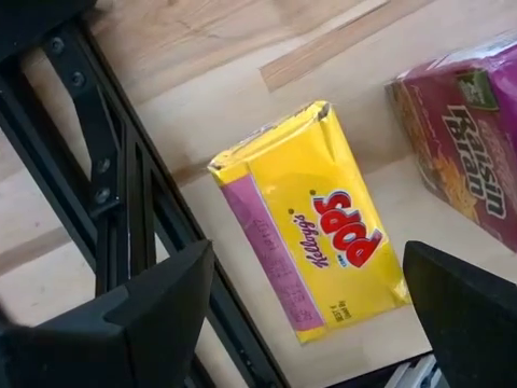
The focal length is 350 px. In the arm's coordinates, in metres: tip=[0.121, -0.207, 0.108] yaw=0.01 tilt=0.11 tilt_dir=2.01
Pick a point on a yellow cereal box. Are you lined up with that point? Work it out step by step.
Yellow cereal box: at (310, 237)
Going straight down, the gripper lands at: (313, 250)
Gap right in the image ~ 0.000 m
Gap up in the image ~ 0.005 m
Image right, in the arm's axes = (cos(yaw), sin(yaw)) = (cos(0.01), sin(0.01)) = (1.000, 0.010)
Image up, in the arm's axes = (-sin(yaw), cos(yaw)) = (-0.010, 1.000)
Move = gap right * image right + gap up * image up = 0.000 * (1.000, 0.010) + 0.005 * (-0.010, 1.000) = (0.000, 0.005) m
Target = tip + move = (0.121, -0.207) + (0.000, 0.005) = (0.121, -0.202) m
Length of the move = sqrt(0.000**2 + 0.005**2) = 0.005 m
Lined up (within 0.02 m)? 0.005 < 0.02, so yes
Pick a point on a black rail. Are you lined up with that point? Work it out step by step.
Black rail: at (119, 205)
Going straight down, the gripper lands at: (313, 250)
Gap right in the image ~ -0.098 m
Gap up in the image ~ -0.003 m
Image right, in the arm's axes = (cos(yaw), sin(yaw)) = (cos(0.01), sin(0.01)) = (1.000, 0.010)
Image up, in the arm's axes = (-sin(yaw), cos(yaw)) = (-0.010, 1.000)
Move = gap right * image right + gap up * image up = -0.098 * (1.000, 0.010) + (-0.003) * (-0.010, 1.000) = (-0.098, -0.004) m
Target = tip + move = (0.121, -0.207) + (-0.098, -0.004) = (0.023, -0.211) m
Length of the move = sqrt((-0.098)**2 + (-0.004)**2) = 0.098 m
Lined up (within 0.02 m)? 0.098 >= 0.02, so no
